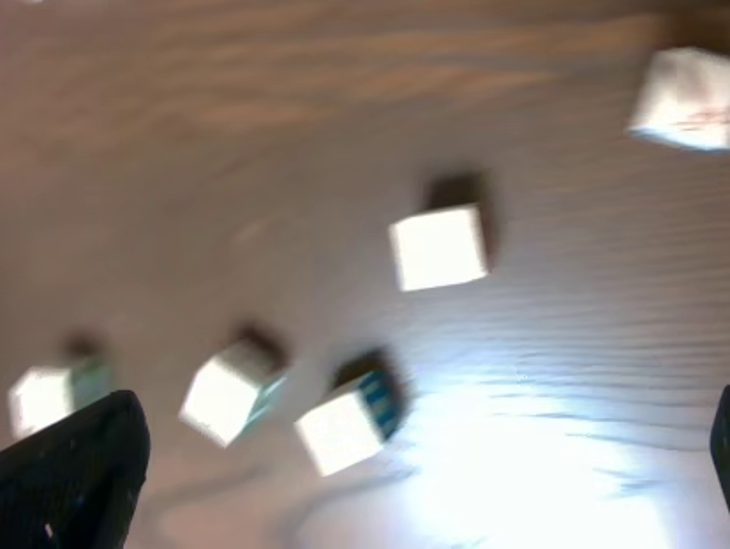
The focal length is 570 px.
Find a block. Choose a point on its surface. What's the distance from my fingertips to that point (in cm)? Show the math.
Where the fingertips would meet: pixel (416, 439), depth: about 9.5 cm
Block: pixel (702, 89), depth: about 20.4 cm
Forward = object depth - fingertip depth = 20.4 - 9.5 = 10.9 cm
Right of the fingertips: about 10.2 cm
Down from the fingertips: about -8.5 cm
Straight-line distance = sqrt(forward^2 + right^2 + down^2) = sqrt(10.9^2 + 10.2^2 + (-8.5)^2) = 17.2 cm
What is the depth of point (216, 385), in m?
0.27
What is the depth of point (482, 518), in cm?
27.3
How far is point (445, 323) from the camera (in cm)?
26.9
